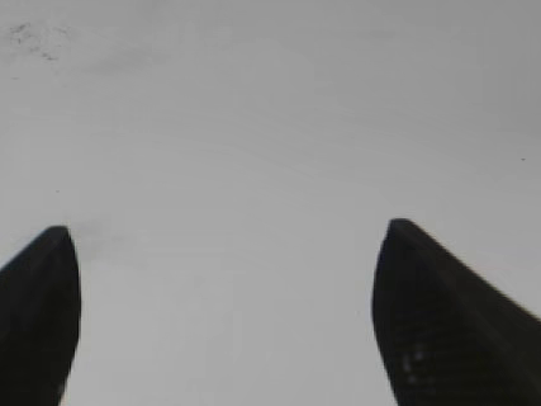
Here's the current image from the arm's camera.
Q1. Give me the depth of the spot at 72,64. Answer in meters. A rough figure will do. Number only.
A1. 0.44

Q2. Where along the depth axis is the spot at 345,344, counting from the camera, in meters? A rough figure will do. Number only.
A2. 0.34

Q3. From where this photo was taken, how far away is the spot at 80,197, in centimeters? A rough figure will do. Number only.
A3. 38

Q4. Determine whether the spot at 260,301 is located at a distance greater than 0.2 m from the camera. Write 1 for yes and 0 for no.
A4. 1

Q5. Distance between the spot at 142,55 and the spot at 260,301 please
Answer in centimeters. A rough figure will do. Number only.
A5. 21

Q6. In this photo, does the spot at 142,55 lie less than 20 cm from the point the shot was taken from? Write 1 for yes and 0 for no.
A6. 0

